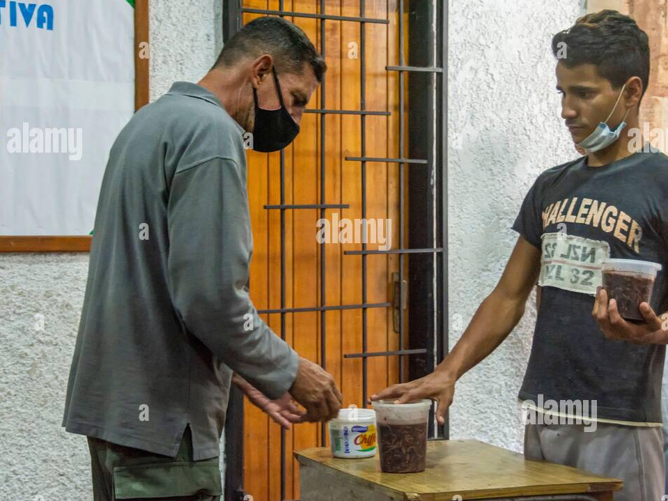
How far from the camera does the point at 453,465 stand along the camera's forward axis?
8.66 feet

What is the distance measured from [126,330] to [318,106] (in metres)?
2.27

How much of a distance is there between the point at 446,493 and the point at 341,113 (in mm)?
2521

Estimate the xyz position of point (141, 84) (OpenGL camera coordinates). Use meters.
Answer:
(-0.77, 0.66, -4.03)

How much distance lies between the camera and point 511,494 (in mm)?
2359

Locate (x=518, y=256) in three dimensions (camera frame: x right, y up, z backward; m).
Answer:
(0.59, -0.02, -3.18)

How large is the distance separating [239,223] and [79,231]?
1.75 m

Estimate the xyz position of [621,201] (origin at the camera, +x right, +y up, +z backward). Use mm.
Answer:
(818, 139, -2830)

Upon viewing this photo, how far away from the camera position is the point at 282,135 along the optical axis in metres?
2.92

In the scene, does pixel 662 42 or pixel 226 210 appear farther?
pixel 662 42

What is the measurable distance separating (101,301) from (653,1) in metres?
3.83

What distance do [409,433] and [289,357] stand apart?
0.37m

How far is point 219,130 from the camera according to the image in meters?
2.44

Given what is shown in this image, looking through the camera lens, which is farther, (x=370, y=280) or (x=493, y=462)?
(x=370, y=280)

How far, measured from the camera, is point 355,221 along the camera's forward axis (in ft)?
15.1

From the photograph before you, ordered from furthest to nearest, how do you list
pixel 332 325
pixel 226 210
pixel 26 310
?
pixel 332 325, pixel 26 310, pixel 226 210

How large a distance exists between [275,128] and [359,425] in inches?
34.3

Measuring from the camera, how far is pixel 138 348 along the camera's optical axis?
242 centimetres

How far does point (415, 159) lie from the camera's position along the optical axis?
4723mm

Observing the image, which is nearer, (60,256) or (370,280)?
(60,256)

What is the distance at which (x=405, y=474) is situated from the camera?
8.31 feet

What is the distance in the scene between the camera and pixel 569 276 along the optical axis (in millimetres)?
2898

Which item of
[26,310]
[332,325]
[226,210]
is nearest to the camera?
[226,210]
